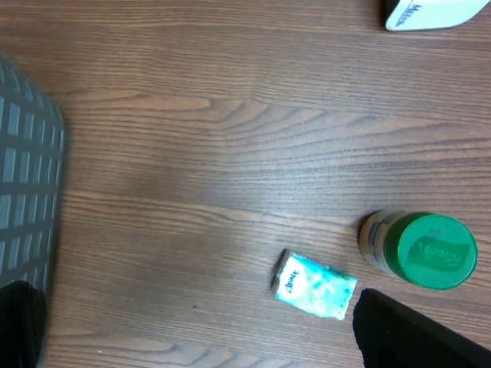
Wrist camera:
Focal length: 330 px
Query: right of the claw: the teal packet at [314, 287]? True or false?
Result: True.
Query: From the tips of the fingers, how far forward along the approach axis is the teal packet at [314, 287]? Roughly is fine. Don't use digits.
Result: Nineteen centimetres.
